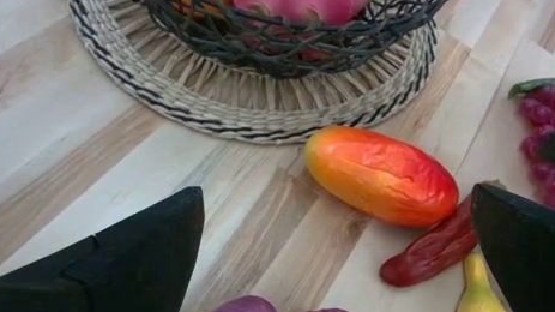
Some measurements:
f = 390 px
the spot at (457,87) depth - 38.9 centimetres
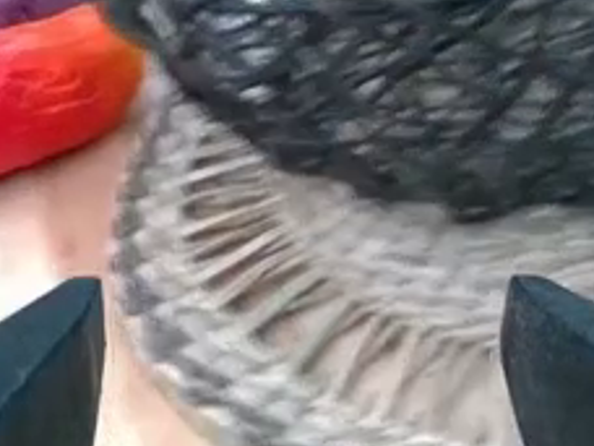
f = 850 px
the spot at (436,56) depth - 21.2 centimetres
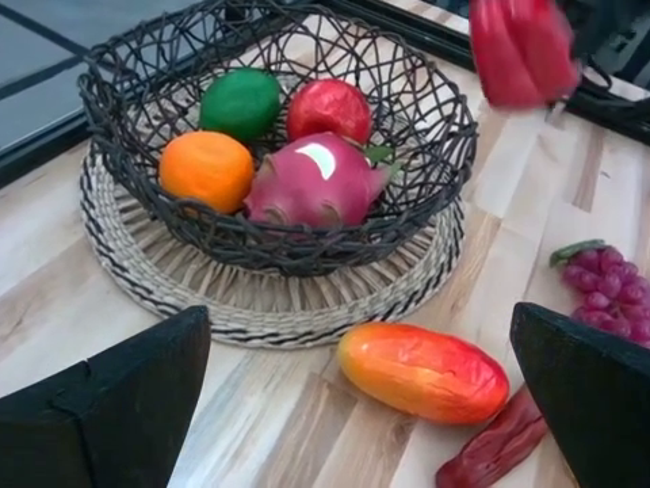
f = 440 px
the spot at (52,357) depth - 29.9 centimetres
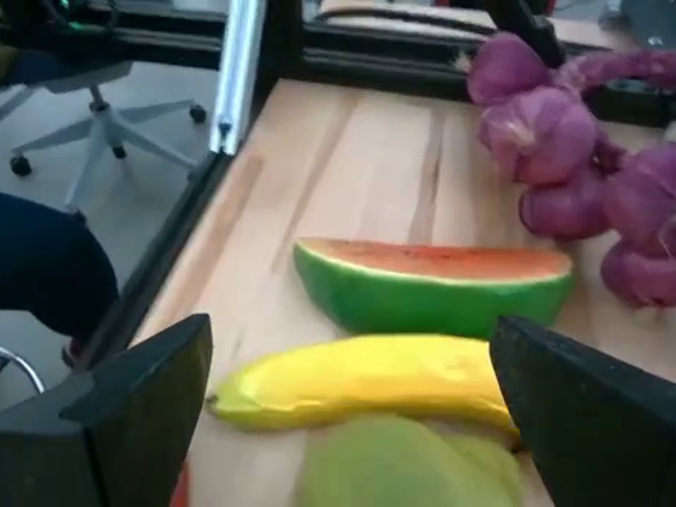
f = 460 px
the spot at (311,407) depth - 18.8 centimetres
